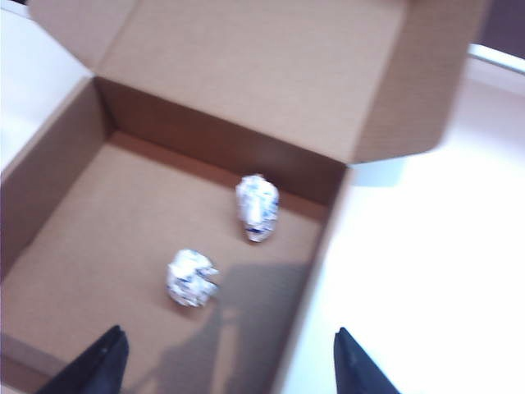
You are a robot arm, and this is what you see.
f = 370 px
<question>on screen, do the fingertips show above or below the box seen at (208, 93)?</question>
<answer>below</answer>
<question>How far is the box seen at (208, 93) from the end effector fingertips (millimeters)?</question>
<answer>204 millimetres</answer>
